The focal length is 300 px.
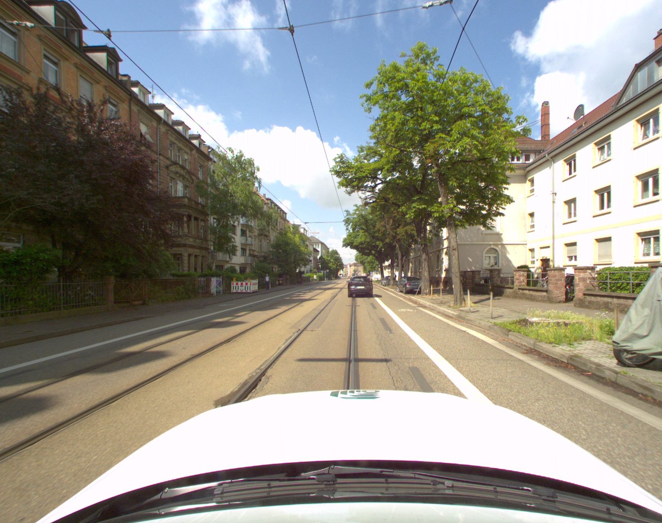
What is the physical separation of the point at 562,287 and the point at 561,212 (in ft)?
37.4

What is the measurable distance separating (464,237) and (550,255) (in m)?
6.50

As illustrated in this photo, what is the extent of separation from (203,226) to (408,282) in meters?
24.4

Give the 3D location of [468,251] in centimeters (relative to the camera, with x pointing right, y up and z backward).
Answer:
(1194, 83, -2555)

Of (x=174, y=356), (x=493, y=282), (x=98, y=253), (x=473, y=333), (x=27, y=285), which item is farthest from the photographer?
(x=493, y=282)

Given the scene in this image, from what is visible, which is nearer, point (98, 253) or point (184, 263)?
point (98, 253)

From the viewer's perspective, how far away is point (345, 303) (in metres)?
16.7

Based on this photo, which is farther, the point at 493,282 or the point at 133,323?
the point at 493,282

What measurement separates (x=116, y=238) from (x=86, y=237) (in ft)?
2.98

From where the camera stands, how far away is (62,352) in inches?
271

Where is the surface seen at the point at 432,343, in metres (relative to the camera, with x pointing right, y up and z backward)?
(2.37, -1.86, -6.80)

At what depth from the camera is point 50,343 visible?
26.5 feet

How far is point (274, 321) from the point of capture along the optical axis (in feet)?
34.5

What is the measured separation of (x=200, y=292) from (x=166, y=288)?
11.2ft

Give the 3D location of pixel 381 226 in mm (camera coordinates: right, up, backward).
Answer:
(5845, 3828, -34214)

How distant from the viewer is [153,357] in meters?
6.05

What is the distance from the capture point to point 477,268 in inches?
1001

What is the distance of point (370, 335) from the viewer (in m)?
7.78

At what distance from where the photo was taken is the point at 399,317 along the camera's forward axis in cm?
1112

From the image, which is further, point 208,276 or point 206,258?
point 206,258

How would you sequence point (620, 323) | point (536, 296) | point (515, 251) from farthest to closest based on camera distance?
point (515, 251)
point (536, 296)
point (620, 323)

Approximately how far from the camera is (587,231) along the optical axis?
729 inches

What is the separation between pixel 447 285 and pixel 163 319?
2404 cm
